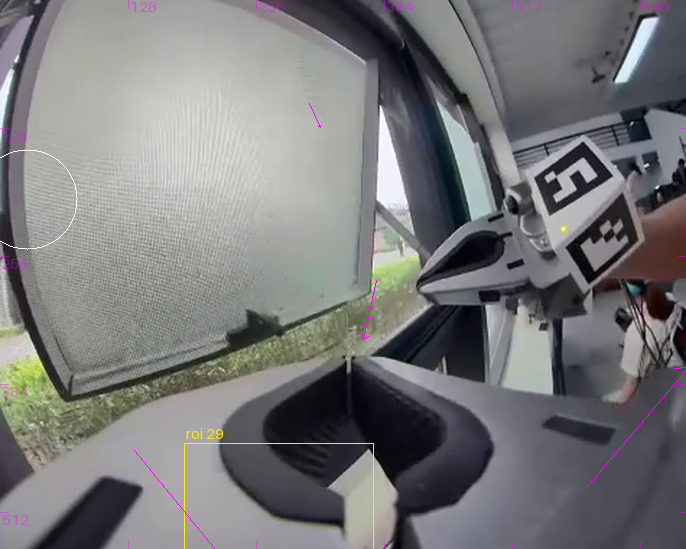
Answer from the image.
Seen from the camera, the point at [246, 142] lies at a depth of 37 cm.
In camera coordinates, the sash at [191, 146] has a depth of 31 cm.
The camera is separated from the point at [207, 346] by 40 cm.
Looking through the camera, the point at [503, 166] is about 229 cm away.
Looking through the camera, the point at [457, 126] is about 124 cm away.
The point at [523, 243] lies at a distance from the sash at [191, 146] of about 49 cm.
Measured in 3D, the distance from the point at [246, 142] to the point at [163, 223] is 22 cm.
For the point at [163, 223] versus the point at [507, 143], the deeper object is the point at [507, 143].
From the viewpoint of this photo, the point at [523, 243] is 15 cm away.
